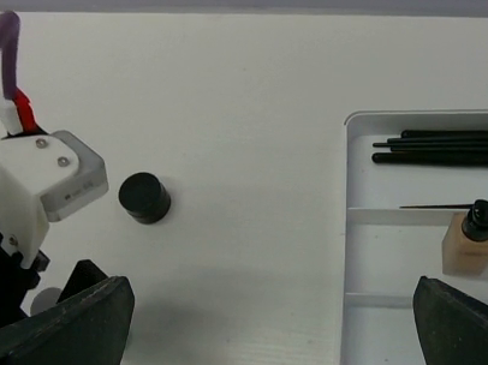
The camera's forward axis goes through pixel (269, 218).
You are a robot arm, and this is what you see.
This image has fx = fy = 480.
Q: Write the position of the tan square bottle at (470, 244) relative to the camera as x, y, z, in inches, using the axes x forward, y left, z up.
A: 14.3, -6.1, -0.8
